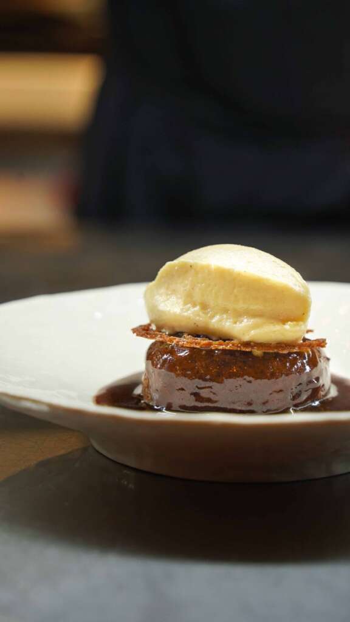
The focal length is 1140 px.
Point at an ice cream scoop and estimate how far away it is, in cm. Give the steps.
Pixel: (230, 295)
Opposite edges: (146, 289), (310, 303)
Size in the image = sqrt((310 - 146)**2 + (303 - 289)**2) = 165 px
Real size ~ 6.1 cm
Distance = focal length * real size / size in the image = 1140 * 6.1 / 165 = 42.1 cm
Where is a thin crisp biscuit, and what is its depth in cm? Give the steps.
Pixel: (225, 344)
Opposite edges: (133, 331), (324, 346)
Size in the image = sqrt((324 - 133)**2 + (346 - 331)**2) = 192 px
Real size ~ 7.1 cm
Distance = focal length * real size / size in the image = 1140 * 7.1 / 192 = 42.2 cm
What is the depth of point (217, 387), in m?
0.426
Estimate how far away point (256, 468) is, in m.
0.361
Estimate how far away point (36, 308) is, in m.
0.493
